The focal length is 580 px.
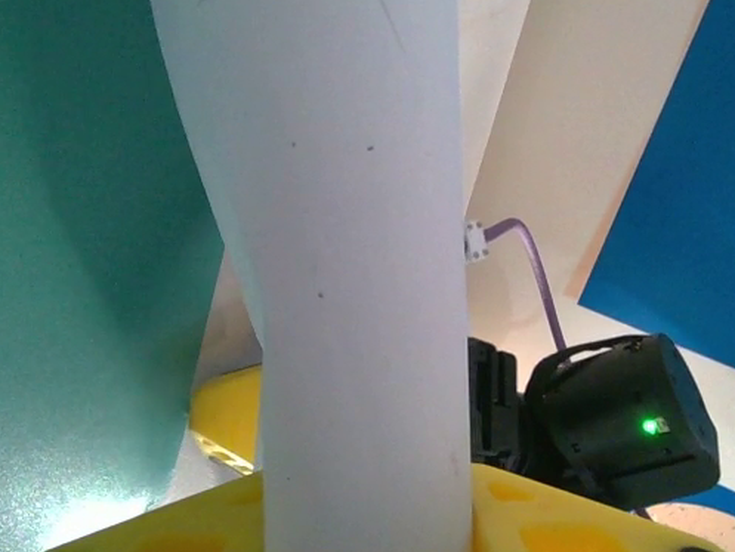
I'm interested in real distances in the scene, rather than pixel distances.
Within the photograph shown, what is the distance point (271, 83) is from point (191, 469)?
10.13 inches

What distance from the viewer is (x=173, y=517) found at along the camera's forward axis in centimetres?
7.3

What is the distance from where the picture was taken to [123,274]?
18.9cm

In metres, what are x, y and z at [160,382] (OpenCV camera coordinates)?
(-0.082, 0.042, 0.230)

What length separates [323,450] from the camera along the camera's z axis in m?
0.060

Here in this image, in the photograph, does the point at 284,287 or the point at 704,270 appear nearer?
the point at 284,287

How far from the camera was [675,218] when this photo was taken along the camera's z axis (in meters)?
0.520

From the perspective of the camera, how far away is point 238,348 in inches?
10.82

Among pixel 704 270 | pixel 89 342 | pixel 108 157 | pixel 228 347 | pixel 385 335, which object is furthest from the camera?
pixel 704 270

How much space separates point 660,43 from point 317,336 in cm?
52.6

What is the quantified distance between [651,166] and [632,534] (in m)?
0.515

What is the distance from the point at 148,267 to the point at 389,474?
0.159 meters

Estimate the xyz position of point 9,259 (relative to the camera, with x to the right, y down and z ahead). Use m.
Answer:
(-0.093, -0.004, 0.150)

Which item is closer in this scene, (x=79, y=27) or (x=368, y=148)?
(x=368, y=148)

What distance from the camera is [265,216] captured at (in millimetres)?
64

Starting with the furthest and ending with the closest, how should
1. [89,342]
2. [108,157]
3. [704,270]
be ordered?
[704,270], [89,342], [108,157]

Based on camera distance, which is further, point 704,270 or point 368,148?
point 704,270

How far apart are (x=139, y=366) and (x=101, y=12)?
12.3cm

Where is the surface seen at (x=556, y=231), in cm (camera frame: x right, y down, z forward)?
(18.6, -4.4, 57.1)

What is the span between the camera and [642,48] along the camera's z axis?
0.486 m

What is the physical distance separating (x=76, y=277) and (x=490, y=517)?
0.478ft

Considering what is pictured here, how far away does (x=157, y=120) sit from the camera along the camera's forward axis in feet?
0.576

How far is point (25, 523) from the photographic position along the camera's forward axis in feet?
0.635
